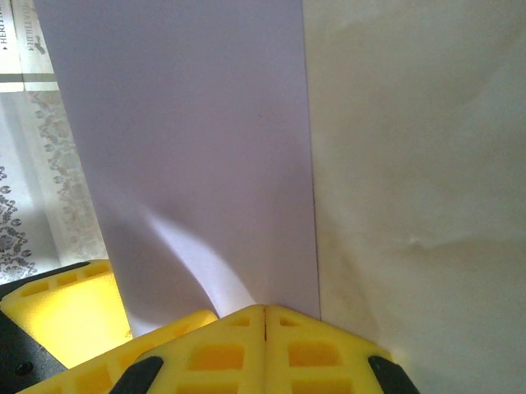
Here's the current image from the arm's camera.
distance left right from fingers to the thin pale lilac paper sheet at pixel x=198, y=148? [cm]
1.8 centimeters left.

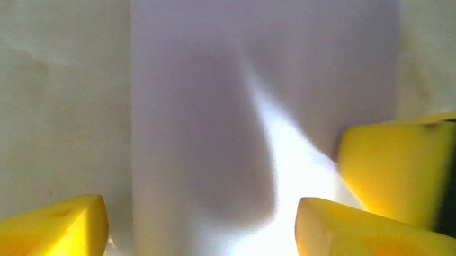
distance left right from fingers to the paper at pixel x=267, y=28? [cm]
2.0 centimeters right.

